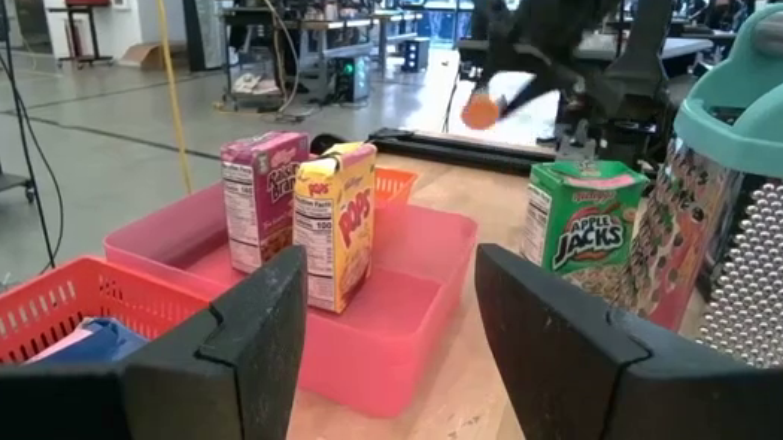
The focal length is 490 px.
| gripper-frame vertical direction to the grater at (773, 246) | down |
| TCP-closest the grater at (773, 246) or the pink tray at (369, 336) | pink tray |
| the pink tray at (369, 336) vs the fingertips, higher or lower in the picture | lower |
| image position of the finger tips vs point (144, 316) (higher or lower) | higher |
